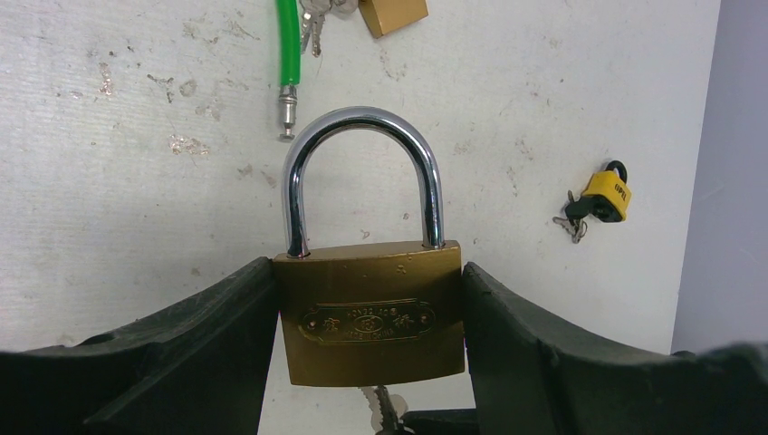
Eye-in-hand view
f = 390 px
the padlock at (369,294) grasp width - 2.3 inches
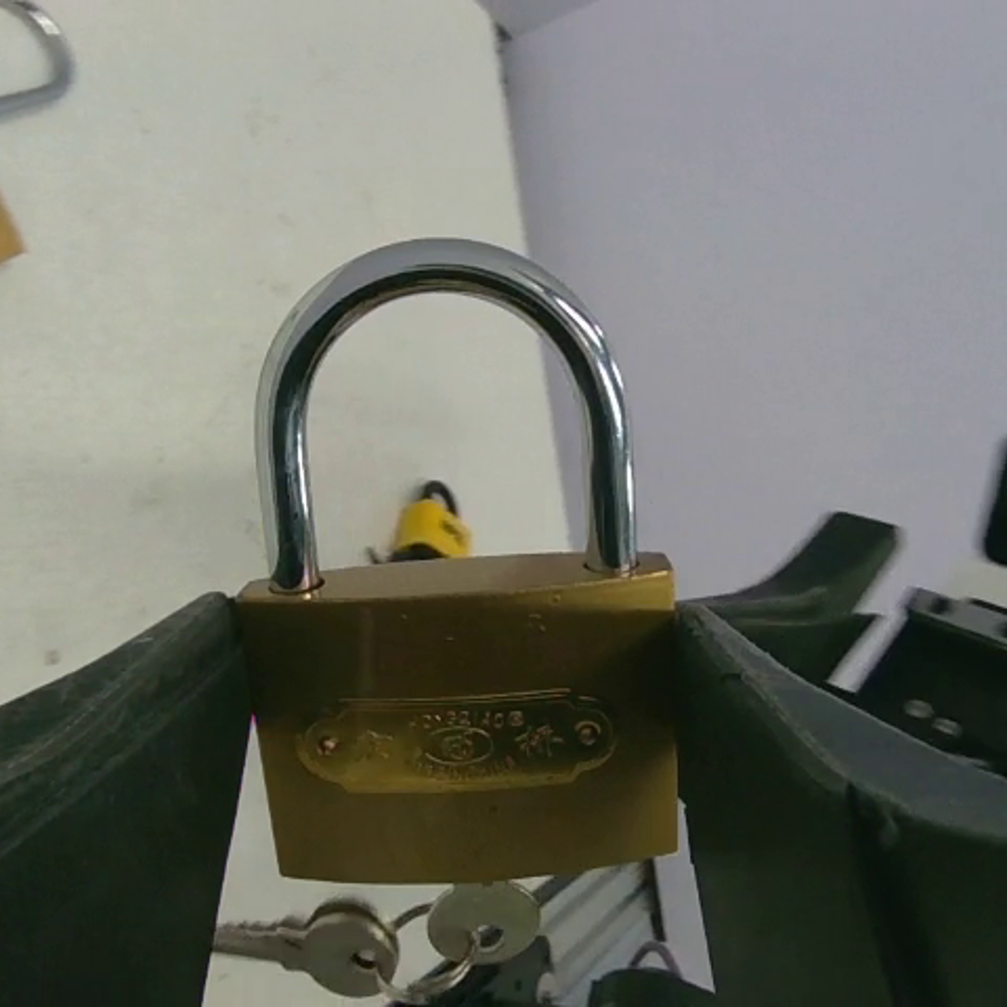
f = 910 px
the brass padlock at (460,676) grasp width - 2.3 inches
